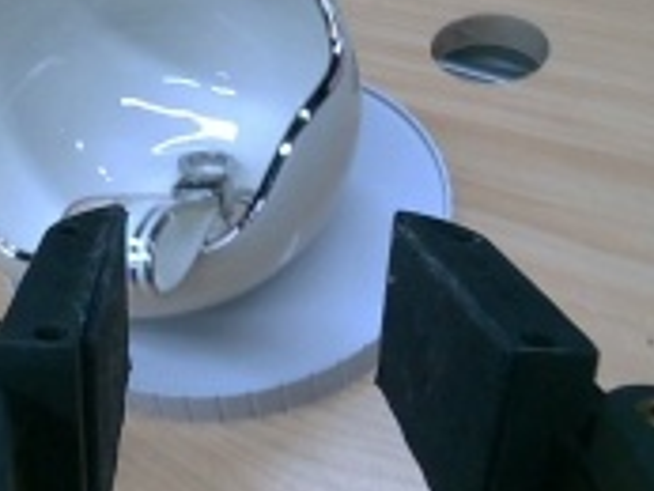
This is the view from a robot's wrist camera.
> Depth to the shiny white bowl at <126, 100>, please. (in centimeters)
29.6 centimeters
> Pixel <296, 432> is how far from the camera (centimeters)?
26.3 centimeters
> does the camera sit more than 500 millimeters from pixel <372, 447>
no
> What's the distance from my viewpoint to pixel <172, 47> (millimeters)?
296 millimeters
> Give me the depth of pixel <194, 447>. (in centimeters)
26.0 centimeters
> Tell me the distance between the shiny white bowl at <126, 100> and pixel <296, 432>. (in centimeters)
13.4 centimeters
